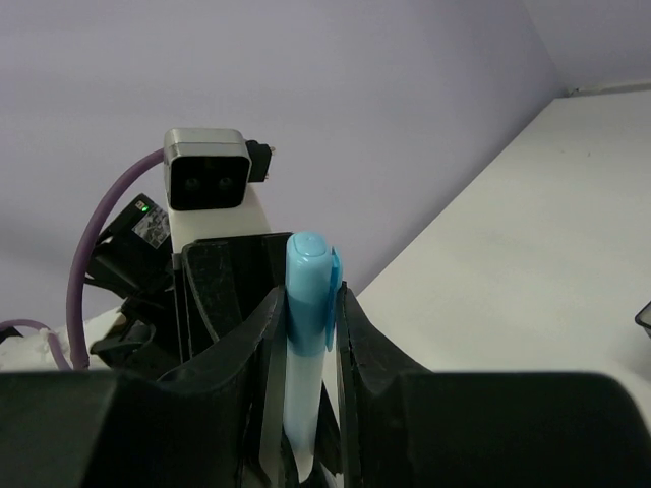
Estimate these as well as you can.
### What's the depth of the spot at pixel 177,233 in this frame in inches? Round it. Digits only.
8

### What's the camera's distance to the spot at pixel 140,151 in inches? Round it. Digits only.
23

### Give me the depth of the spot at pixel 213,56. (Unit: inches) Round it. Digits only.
23

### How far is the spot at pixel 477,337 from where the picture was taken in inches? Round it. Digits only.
18

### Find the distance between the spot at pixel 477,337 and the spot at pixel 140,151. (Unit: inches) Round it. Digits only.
21

